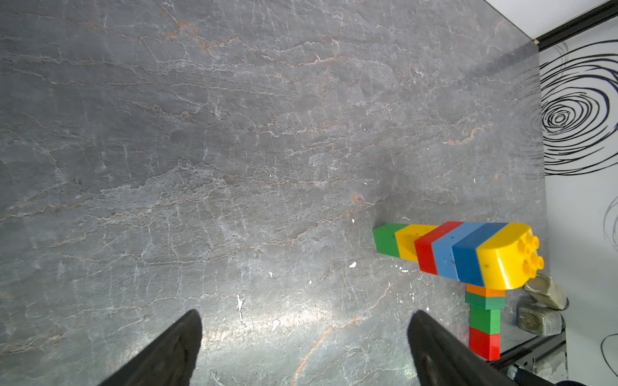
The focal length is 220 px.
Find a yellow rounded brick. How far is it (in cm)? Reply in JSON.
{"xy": [509, 260], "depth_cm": 16.5}
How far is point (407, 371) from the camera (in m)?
0.315
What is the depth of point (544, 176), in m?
0.582
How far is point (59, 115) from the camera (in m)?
0.168
